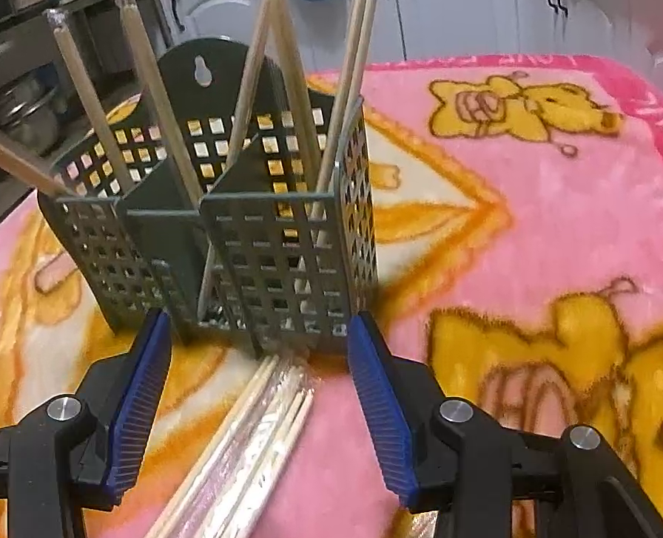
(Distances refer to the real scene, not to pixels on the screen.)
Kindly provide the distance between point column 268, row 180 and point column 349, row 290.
Roughly 0.087 m in a straight line.
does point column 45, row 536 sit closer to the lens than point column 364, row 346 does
yes
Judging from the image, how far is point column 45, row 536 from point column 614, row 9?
About 0.904 m, straight-line.
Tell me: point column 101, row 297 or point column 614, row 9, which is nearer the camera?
Point column 101, row 297 is closer to the camera.
